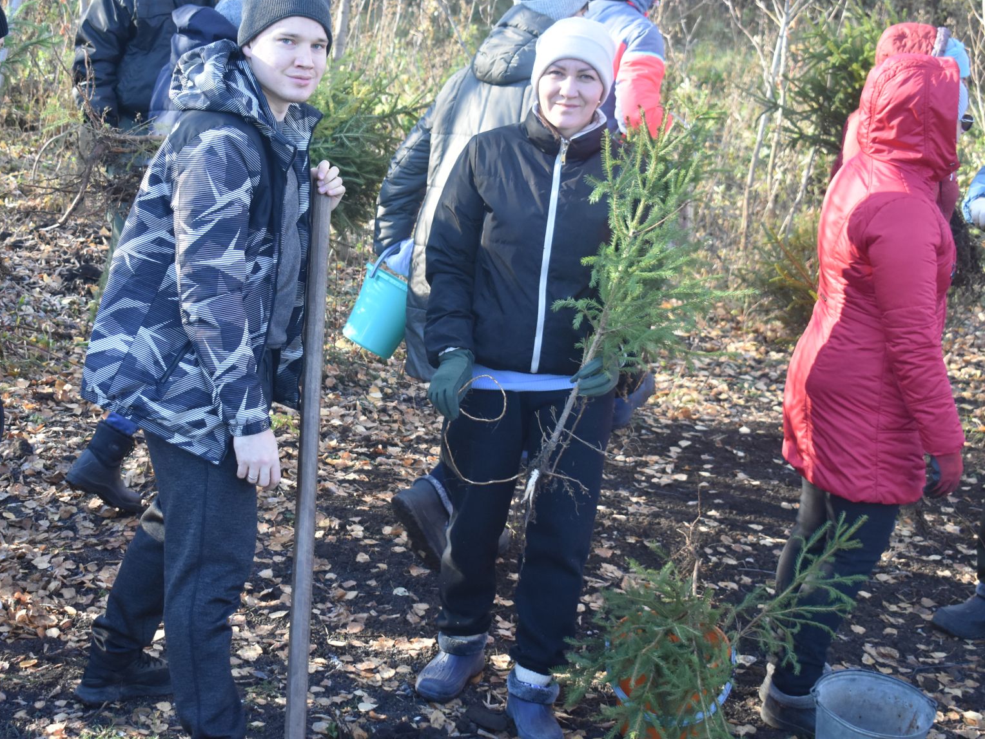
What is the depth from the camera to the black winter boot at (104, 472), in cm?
393.8
